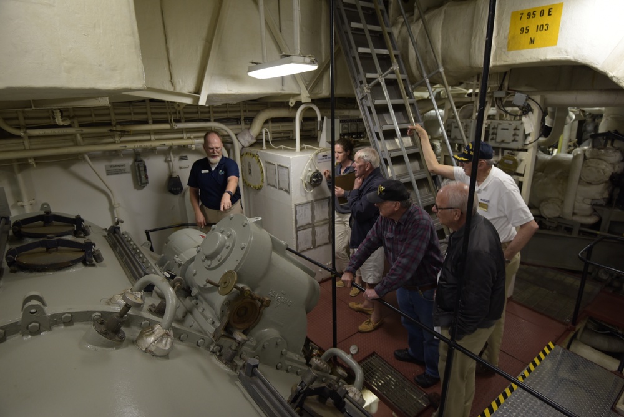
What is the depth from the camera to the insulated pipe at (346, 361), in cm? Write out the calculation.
Opposite edges: (323, 352), (363, 385)
Real span across the view ~ 35.9 cm
Apparent span = sqrt((363 - 323)**2 + (385 - 352)**2) = 52 px
Focal length ~ 330 px
Distance = focal length * real span / apparent span = 330 * 35.9 / 52 = 227.8 cm
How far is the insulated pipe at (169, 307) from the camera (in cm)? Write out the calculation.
Opposite edges: (137, 281), (172, 322)
Real span across the view ~ 24.5 cm
Apparent span = sqrt((172 - 137)**2 + (322 - 281)**2) = 54 px
Distance = focal length * real span / apparent span = 330 * 24.5 / 54 = 149.7 cm
